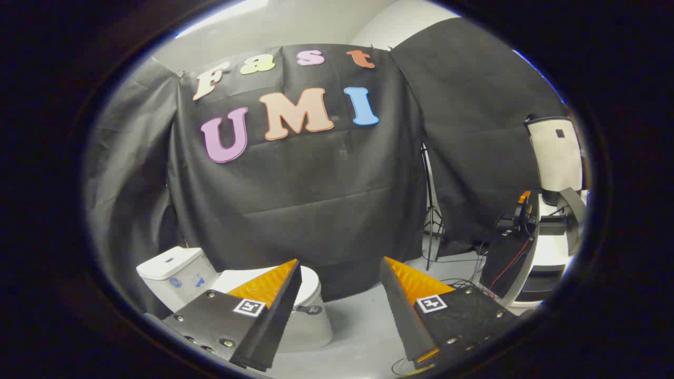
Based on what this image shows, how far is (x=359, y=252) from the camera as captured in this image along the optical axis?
98.0cm

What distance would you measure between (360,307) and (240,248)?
83.2 cm

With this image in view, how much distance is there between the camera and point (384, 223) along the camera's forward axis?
0.984 m

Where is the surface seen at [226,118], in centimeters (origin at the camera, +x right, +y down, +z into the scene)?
(-65.6, -51.7, 74.1)

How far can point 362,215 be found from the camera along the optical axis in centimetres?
95.1

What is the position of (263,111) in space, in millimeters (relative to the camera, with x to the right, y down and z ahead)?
(-428, -543, 787)

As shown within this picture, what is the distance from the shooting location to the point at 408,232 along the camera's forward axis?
3.625ft

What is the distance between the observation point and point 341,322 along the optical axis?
2.400 ft

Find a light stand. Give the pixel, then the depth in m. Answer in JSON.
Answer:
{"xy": [430, 210], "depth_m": 1.087}

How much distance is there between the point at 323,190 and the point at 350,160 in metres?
0.245

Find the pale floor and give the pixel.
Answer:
[357, 326]

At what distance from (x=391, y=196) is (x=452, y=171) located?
435 millimetres

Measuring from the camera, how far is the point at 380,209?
0.964 metres

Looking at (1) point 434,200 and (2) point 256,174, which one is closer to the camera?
(2) point 256,174

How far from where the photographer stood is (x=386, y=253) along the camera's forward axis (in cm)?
102.1

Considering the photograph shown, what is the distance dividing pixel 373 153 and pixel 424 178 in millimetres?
426

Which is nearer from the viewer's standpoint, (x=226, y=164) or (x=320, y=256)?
(x=226, y=164)

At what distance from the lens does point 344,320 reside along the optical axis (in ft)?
2.442
